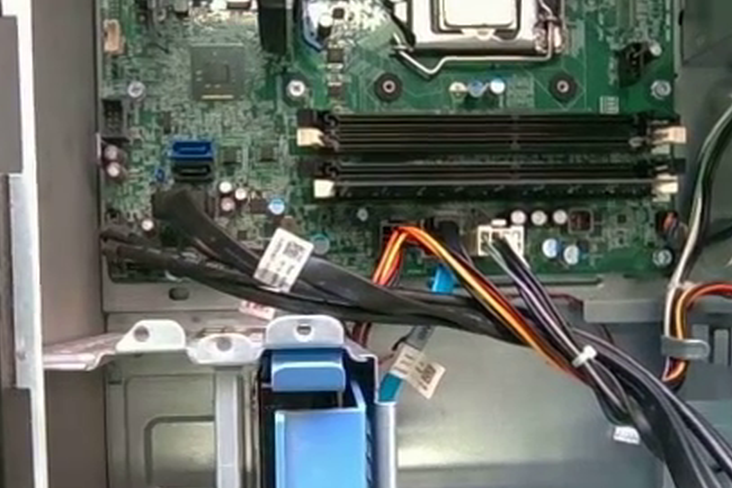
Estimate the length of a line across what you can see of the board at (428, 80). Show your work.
True size ≈ 24.2 cm
Edge pixels: (101, 80), (671, 80)
Size in the image = 671 - 101 = 570 px
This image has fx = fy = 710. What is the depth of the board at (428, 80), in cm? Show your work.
Distance = focal length * true size / size in the image = 710 * 24.2 / 570 = 30.1 cm
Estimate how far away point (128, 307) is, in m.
0.307
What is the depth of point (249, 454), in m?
0.164
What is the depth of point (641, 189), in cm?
29.7
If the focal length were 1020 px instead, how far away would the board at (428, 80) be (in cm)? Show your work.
Distance = focal length * true size / size in the image = 1020 * 24.2 / 570 = 43.3 cm
